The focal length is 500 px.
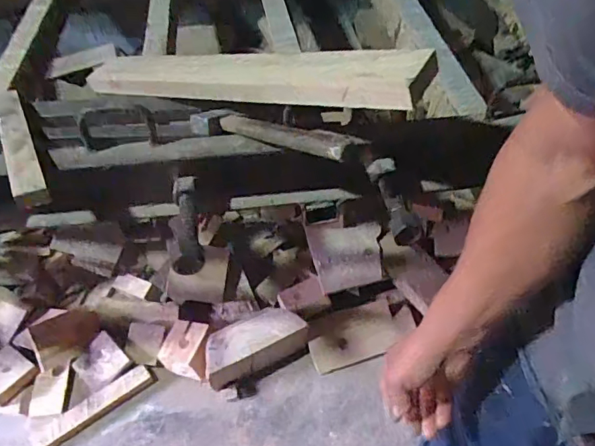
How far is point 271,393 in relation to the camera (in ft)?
4.341

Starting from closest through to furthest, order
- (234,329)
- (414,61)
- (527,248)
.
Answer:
(527,248), (414,61), (234,329)

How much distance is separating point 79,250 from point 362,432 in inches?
36.46

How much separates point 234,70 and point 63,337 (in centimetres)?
94.4

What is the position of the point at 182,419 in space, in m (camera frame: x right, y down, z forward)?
(-0.293, 0.498, 1.256)

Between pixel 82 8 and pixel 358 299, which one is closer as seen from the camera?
pixel 358 299

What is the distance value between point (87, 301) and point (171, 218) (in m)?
0.746

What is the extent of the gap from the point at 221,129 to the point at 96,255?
2.759ft

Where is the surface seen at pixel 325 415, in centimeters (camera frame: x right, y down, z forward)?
(7.3, 50.1, 130.0)

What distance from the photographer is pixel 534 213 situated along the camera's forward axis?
1.355 feet

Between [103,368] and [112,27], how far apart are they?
1.096 metres

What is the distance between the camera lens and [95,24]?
5.334ft

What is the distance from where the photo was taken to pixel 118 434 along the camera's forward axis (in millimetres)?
1218

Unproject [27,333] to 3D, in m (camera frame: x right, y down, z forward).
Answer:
(-0.725, 0.298, 1.315)

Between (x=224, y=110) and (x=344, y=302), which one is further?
(x=344, y=302)

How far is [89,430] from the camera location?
1.218 metres

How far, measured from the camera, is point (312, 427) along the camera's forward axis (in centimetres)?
128.1

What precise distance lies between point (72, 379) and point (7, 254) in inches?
15.56

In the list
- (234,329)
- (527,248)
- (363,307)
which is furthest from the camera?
(363,307)

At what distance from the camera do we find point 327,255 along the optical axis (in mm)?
1458

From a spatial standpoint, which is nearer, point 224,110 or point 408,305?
point 224,110

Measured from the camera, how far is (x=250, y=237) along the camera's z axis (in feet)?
4.828

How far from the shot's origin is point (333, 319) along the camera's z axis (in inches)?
54.00
